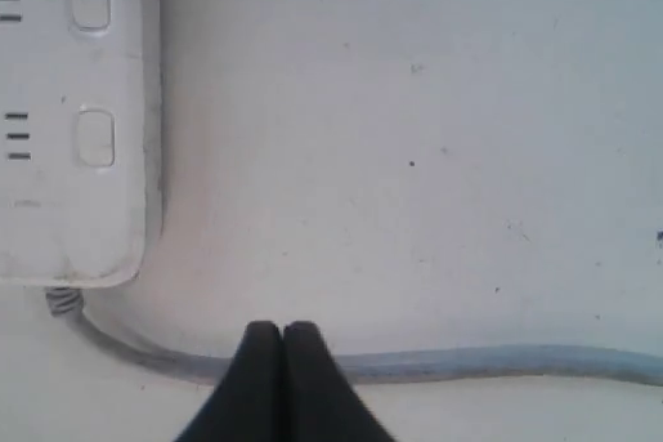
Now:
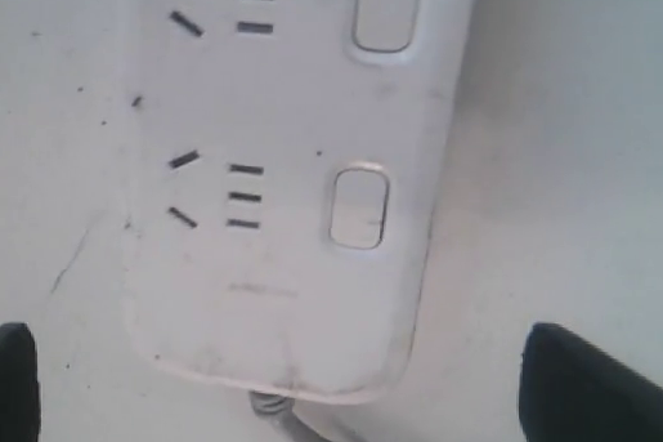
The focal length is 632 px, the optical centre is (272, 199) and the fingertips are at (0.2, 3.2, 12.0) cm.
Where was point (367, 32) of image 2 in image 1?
[80, 18]
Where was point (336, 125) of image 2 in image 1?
[72, 80]
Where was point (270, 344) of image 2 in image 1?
[49, 245]
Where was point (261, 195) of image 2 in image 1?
[29, 133]
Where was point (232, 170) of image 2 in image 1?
[7, 117]
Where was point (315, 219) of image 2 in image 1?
[68, 147]
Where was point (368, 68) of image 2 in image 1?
[85, 41]
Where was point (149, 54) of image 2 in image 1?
out of view
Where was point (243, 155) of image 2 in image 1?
[13, 103]
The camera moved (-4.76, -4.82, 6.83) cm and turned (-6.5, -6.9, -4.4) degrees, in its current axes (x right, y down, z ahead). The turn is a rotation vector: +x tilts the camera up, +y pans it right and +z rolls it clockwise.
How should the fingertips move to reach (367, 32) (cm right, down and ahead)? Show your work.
In image 1: (80, 18)
Lens distortion: small
Corrected for the turn = (80, 18) rotated by (6.5, 6.9, 4.4) degrees = (172, -68)
Parallax in x = 172 - 367 = -195 px
Pixels from centre = 172 - 272 = -100 px
Depth = (focal length * move right - pixels from centre * move ahead) / parallax = (632 * (-4.76) - (-100) * 6.83) / (-195) = (-3008.32 - (-683)) / (-195) = -2325.32 / (-195) = 11.9 cm
Right of the camera = (x - centre x) * depth / focal length = (367 - 272) * 11.9 / 632 = 1.8 cm
Down from the camera = (y - centre y) * depth / focal length = (32 - 199) * 11.9 / 632 = -3.1 cm
Offset = (right, down, depth) - fingertips = (1.8, -3.1, 11.9) - (0.2, 3.2, 12.0) = (1.6, -6.3, -0.1) cm
Would the fingertips close on that exact spot? no
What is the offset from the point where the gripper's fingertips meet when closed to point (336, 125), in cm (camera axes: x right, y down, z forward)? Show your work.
In image 1: (72, 80)
Lens distortion: small
Corrected for the turn = (72, 80) rotated by (6.5, 6.9, 4.4) degrees = (161, -4)
Parallax in x = 161 - 336 = -175 px
Pixels from centre = 161 - 272 = -111 px
Depth = (focal length * move right - pixels from centre * move ahead) / parallax = (632 * (-4.76) - (-111) * 6.83) / (-175) = (-3008.32 - (-758.13)) / (-175) = -2250.19 / (-175) = 12.9 cm
Right of the camera = (x - centre x) * depth / focal length = (336 - 272) * 12.9 / 632 = 1.3 cm
Down from the camera = (y - centre y) * depth / focal length = (125 - 199) * 12.9 / 632 = -1.5 cm
Offset = (right, down, depth) - fingertips = (1.3, -1.5, 12.9) - (0.2, 3.2, 12.0) = (1.1, -4.7, 0.9) cm
Would the fingertips close on that exact spot? no
